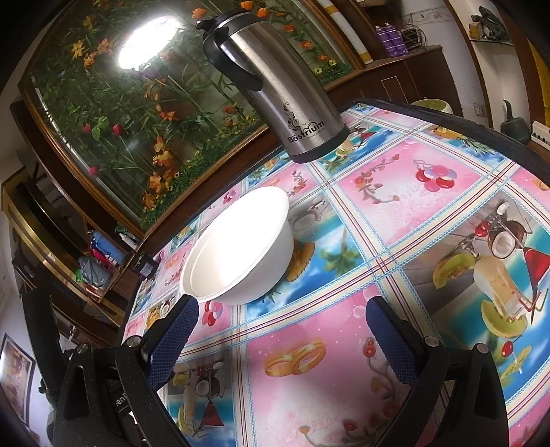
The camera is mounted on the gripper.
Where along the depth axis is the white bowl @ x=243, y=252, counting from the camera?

26.0 centimeters

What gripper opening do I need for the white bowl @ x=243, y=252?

11.2 centimeters

